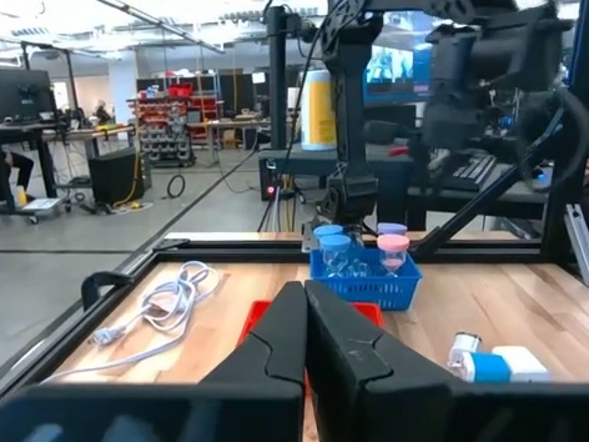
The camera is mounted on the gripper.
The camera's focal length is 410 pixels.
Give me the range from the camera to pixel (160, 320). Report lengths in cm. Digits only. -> 54.6
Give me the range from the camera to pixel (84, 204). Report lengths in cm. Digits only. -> 415.1
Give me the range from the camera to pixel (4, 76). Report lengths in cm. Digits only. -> 331.0
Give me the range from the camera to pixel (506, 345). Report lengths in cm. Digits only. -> 49.8
